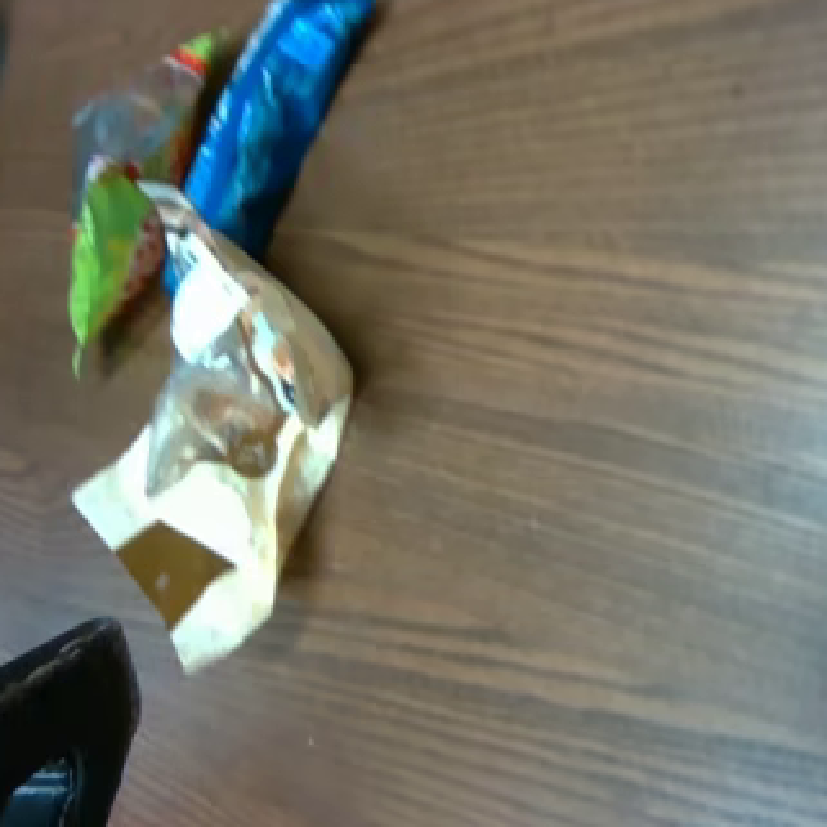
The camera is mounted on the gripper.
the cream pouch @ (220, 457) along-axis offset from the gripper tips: 27 cm
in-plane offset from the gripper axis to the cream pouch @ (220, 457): left by 15 cm, then down by 13 cm
